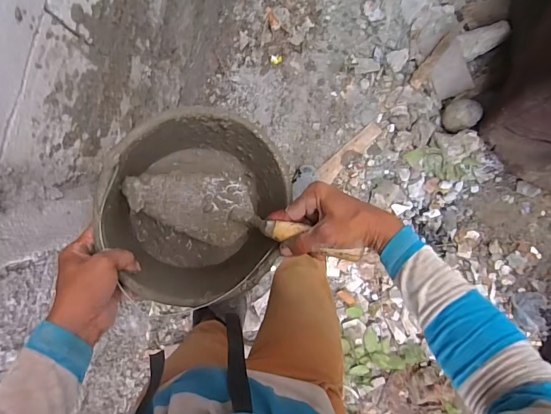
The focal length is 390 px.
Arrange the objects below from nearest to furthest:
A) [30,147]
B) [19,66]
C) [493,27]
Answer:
[19,66] → [30,147] → [493,27]

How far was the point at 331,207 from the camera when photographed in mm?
443

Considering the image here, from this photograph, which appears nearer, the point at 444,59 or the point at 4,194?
the point at 4,194

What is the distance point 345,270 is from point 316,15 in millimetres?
842

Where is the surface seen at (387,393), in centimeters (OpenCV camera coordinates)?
(38.0, 63.2, 131.4)

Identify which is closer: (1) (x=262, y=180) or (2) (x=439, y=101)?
(1) (x=262, y=180)

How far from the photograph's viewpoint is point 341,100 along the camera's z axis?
4.146 feet

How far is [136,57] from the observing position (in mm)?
775

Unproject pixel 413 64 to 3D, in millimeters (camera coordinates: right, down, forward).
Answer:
(454, -467, 1268)

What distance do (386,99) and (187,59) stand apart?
2.112ft

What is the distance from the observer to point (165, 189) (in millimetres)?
492

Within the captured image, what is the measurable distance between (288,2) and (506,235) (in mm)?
1038

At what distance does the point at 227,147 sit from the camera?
570 millimetres

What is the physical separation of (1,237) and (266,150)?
350 mm

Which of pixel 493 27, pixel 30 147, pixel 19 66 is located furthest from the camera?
pixel 493 27

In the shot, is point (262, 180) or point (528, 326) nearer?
point (262, 180)

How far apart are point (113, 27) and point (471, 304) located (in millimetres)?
655

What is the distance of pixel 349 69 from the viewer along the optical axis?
4.136 feet

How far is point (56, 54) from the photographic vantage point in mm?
509

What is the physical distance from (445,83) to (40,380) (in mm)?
1319

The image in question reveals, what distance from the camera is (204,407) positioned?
434 mm

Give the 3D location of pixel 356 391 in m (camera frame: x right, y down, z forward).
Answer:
(0.276, 0.628, 1.313)

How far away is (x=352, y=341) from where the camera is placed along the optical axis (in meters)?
1.31
